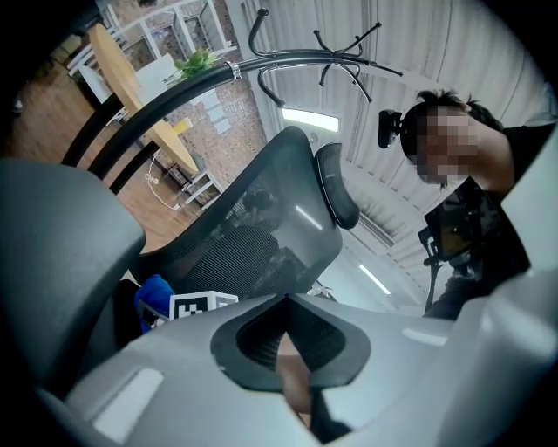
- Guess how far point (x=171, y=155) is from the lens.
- About 32.7 centimetres.
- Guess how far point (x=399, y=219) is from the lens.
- About 203.4 centimetres.
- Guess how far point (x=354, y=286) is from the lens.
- About 380.6 centimetres.
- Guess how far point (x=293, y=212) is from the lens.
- About 33.6 centimetres.
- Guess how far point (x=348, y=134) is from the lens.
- About 186.1 centimetres.
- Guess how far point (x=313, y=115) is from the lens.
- About 153.7 centimetres.
